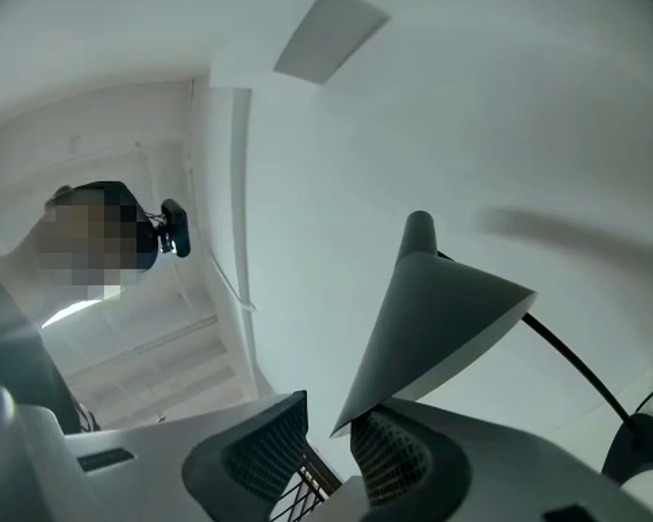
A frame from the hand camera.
Tell me how far into the scene the spot at [312, 235] sits, measured from the camera. Use a full sentence. -> Seen from the camera, the spot at [312, 235] lies at a depth of 62.2 cm.
Quick one: depth of the spot at [229, 377]? Use a full sentence. -> Measured from the camera, the spot at [229, 377] is 376.6 cm away.
Along the viewing direction, how far away is the spot at [237, 263]? Use a full sentence. -> The picture puts the spot at [237, 263] at a depth of 113.5 cm.
Is it the spot at [454, 196] or the spot at [385, 135] that's farther from the camera? Use a full sentence. -> Out of the spot at [454, 196] and the spot at [385, 135], the one further from the camera is the spot at [385, 135].
is the spot at [160, 156] behind the spot at [176, 395] depth-wise
(Y/N) -> N.
How far do you reckon the spot at [176, 395] is from the spot at [237, 263]? Use a full sentence. -> The vector from the spot at [176, 395] to the spot at [237, 263] has a length of 399.3 cm.
